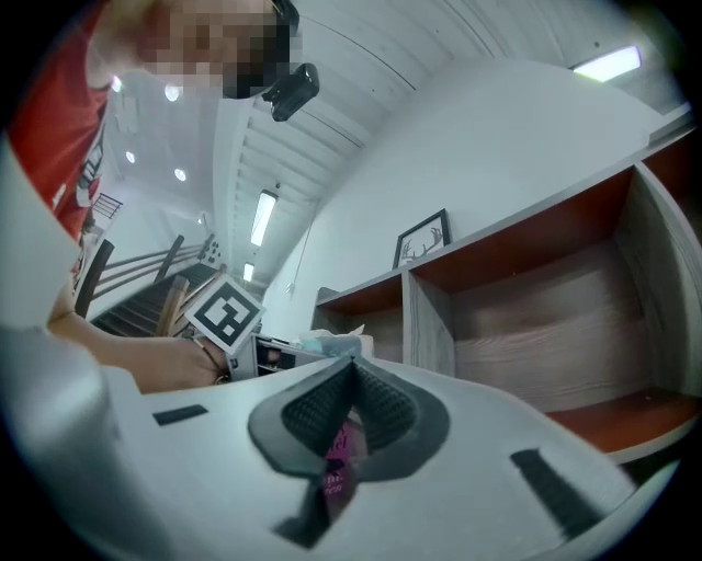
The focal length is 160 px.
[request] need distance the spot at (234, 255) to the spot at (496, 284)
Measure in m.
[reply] 4.71
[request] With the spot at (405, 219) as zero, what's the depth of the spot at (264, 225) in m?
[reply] 1.58
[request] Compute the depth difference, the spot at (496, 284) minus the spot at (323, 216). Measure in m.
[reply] -1.28
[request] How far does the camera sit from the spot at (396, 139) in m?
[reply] 0.77
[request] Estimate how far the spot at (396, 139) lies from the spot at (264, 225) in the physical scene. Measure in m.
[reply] 1.95
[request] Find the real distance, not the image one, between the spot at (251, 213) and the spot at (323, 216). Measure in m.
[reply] 1.69
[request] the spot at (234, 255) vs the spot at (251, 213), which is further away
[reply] spot at (234, 255)
